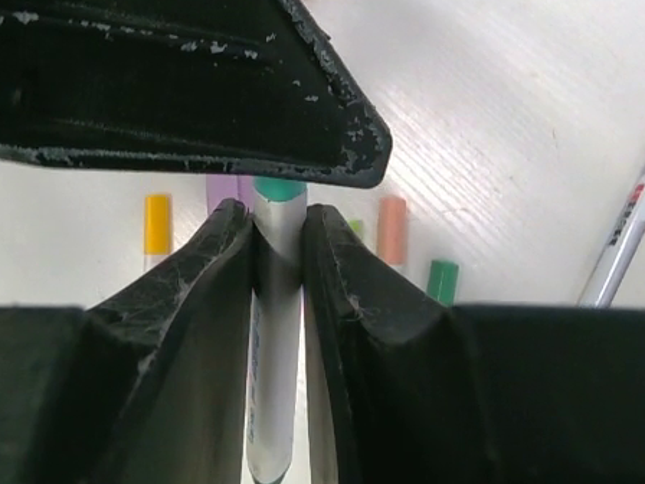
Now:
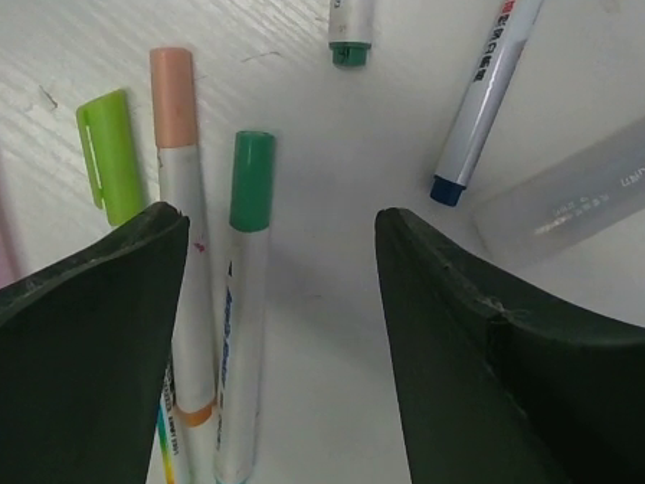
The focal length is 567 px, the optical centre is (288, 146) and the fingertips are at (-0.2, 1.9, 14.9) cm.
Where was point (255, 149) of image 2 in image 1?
[444, 272]
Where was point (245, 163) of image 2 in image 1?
[438, 281]
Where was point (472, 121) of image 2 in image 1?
[607, 273]
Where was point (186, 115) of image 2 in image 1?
[399, 243]
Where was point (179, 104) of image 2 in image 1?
[395, 234]
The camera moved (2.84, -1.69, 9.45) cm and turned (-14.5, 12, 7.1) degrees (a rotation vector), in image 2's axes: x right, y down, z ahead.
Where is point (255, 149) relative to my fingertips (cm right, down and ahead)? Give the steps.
In image 1: (444, 272)
Lens distortion: small
Corrected for the turn = (444, 272) rotated by (14.5, -12, -7.1) degrees = (324, 113)
Disparity in x = 324 - 255 = 69 px
Pixels from centre = 324 - 288 = 36 px
Depth = (focal length * move right - pixels from centre * move ahead) / disparity = (567 * 2.84 - 36 * 9.45) / 69 = (1610.28 - 340.2) / 69 = 1270.08 / 69 = 18.4 cm
Right of the camera = (x - centre x) * depth / focal length = (255 - 288) * 18.4 / 567 = -1.1 cm
Down from the camera = (y - centre y) * depth / focal length = (149 - 146) * 18.4 / 567 = 0.1 cm
From the fingertips = (right, down, depth) - fingertips = (-1.1, 0.1, 18.4) - (-0.2, 1.9, 14.9) = (-0.9, -1.8, 3.5) cm
If I closed now, would that point be between the fingertips? no
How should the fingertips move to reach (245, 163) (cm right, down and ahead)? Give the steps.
In image 1: (438, 281)
Lens distortion: small
Corrected for the turn = (438, 281) rotated by (14.5, -12, -7.1) degrees = (319, 122)
Disparity in x = 319 - 245 = 74 px
Pixels from centre = 319 - 288 = 31 px
Depth = (focal length * move right - pixels from centre * move ahead) / disparity = (567 * 2.84 - 31 * 9.45) / 74 = (1610.28 - 292.95) / 74 = 1317.33 / 74 = 17.8 cm
Right of the camera = (x - centre x) * depth / focal length = (245 - 288) * 17.8 / 567 = -1.3 cm
Down from the camera = (y - centre y) * depth / focal length = (163 - 146) * 17.8 / 567 = 0.5 cm
From the fingertips = (right, down, depth) - fingertips = (-1.3, 0.5, 17.8) - (-0.2, 1.9, 14.9) = (-1.1, -1.4, 2.9) cm
If I closed now, would that point be between the fingertips? no
